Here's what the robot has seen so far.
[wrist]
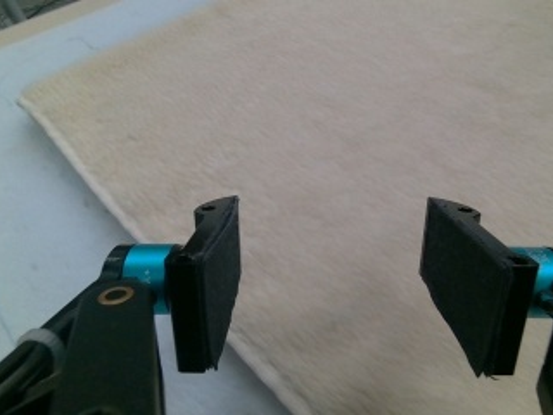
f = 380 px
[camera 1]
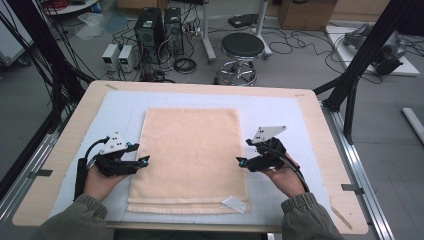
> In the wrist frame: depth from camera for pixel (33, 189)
I'd say 0.209 metres.
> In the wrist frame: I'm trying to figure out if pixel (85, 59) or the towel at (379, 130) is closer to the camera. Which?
The towel at (379, 130) is nearer the lens.
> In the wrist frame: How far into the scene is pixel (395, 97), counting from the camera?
Estimated at 0.227 metres.
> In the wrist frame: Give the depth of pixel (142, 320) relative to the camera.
Looks like 0.062 metres.
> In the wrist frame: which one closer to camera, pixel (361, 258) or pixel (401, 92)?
Pixel (361, 258) sits closer.
